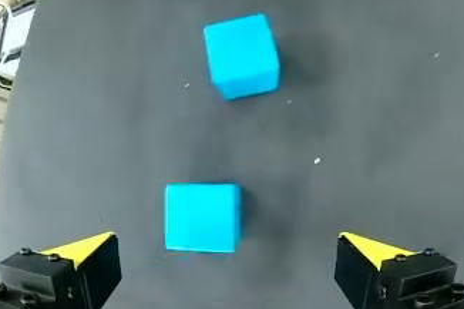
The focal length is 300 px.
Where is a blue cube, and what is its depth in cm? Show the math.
Location: (202, 217)
Edge pixels: (164, 217), (241, 217)
Apparent span = 241 - 164 = 77 px
Physical span: about 3.3 cm
Depth = focal length * physical span / apparent span = 300 * 3.3 / 77 = 12.9 cm
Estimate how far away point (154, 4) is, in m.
0.175
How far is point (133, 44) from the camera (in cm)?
17.3
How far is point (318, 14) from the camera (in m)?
0.161
